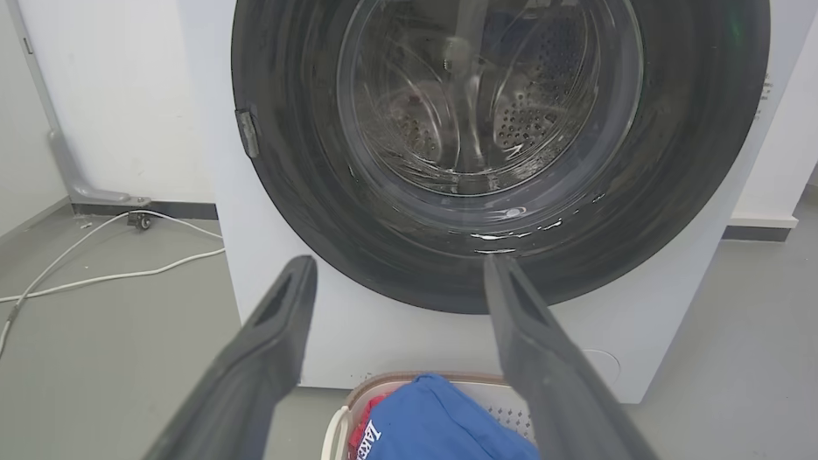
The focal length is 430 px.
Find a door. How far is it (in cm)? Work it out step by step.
Position in the image: (690, 115)
Endpoints: (237, 126), (750, 126)
Size in the image = 750 - 237 = 513 px
True size: about 48.5 cm
Distance from the camera = focal length * true size / size in the image = 430 * 48.5 / 513 = 40.7 cm
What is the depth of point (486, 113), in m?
0.487
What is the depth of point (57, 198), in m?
1.099
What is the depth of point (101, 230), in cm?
113.5
